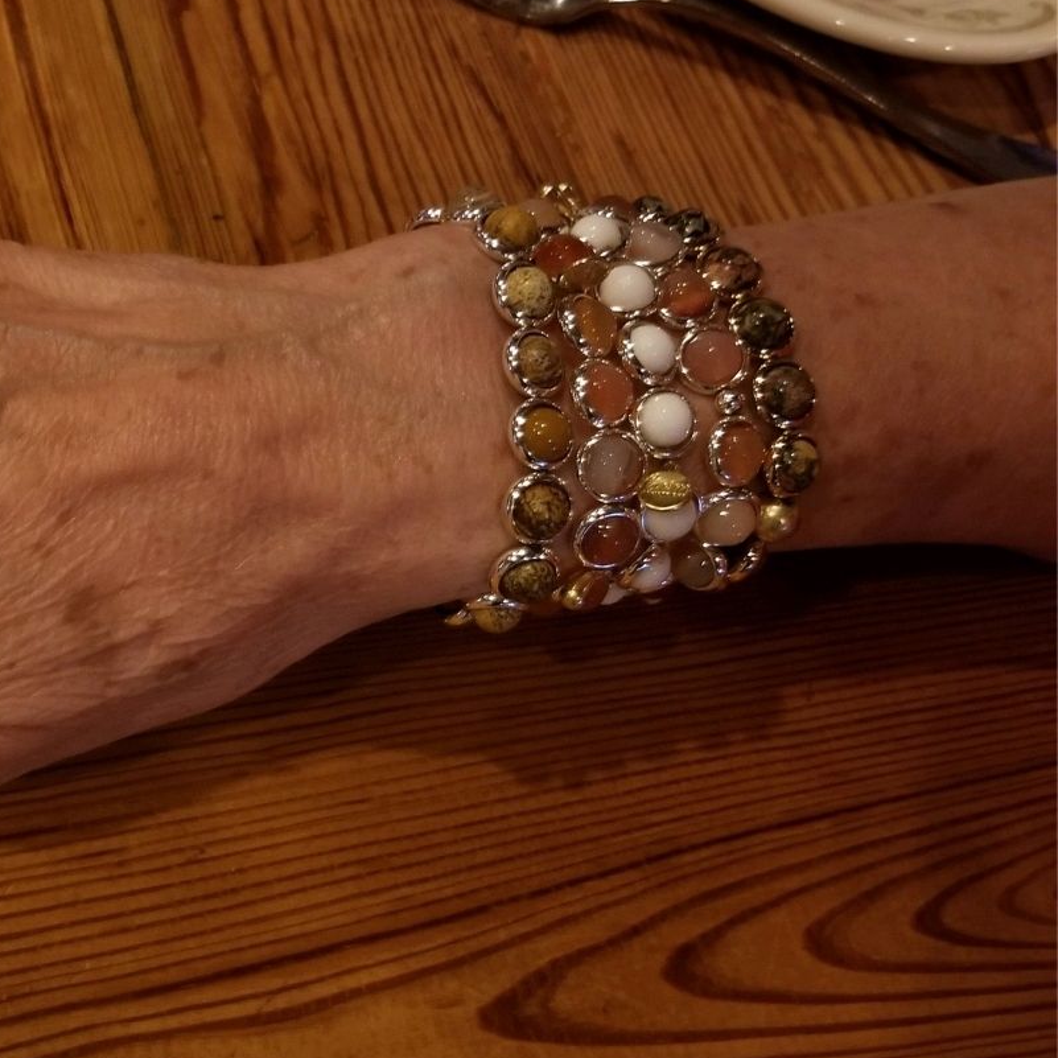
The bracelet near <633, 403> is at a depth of 30.2 cm.
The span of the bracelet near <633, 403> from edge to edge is 5.4 cm.
